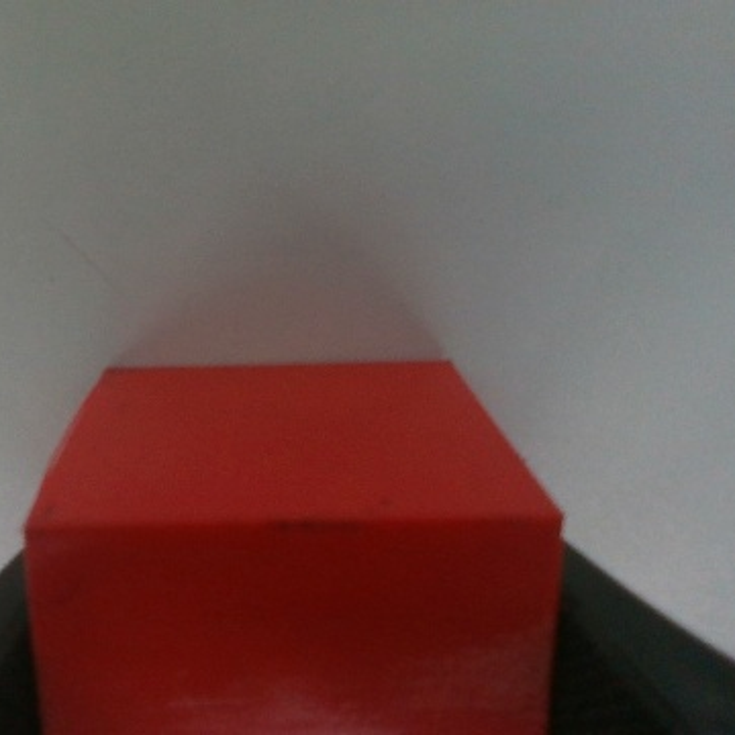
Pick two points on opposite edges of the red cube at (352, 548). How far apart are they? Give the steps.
Physical size: about 5.2 cm
Opposite edges: (27, 552), (560, 546)
Size in the image = sqrt((560 - 27)^2 + (552 - 546)^2) = 533 px
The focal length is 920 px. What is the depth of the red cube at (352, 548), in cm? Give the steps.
Depth = focal length * physical size / size in the image = 920 * 5.2 / 533 = 9.0 cm
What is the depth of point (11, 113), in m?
0.121
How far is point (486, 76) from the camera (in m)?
0.118
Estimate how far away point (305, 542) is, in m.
0.090
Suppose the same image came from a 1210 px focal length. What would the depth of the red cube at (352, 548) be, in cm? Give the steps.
Depth = focal length * physical size / size in the image = 1210 * 5.2 / 533 = 11.8 cm
